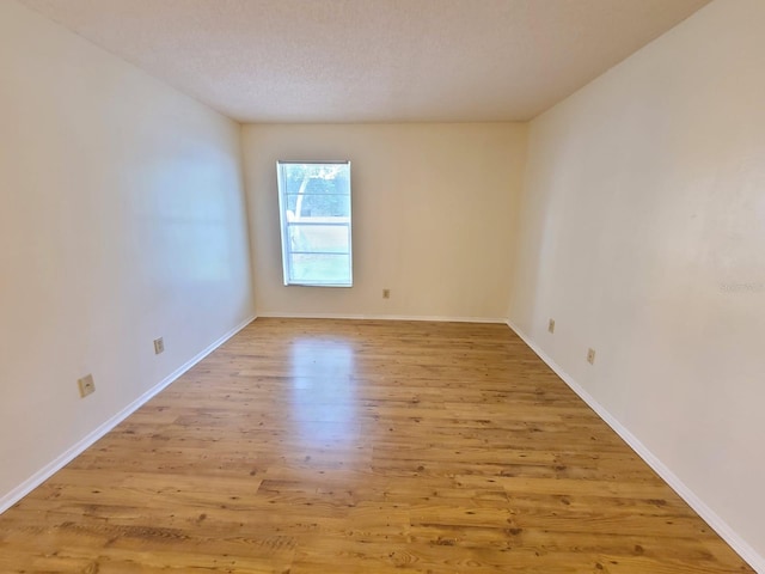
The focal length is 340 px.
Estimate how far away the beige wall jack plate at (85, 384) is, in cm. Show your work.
Edge pixels: (84, 376), (88, 395)
Actual size ≈ 11.4 cm
Apparent size = √((88 − 84)² + (395 − 376)²) = 19 px
Depth = focal length × actual size / apparent size = 340 × 11.4 / 19 = 204.0 cm
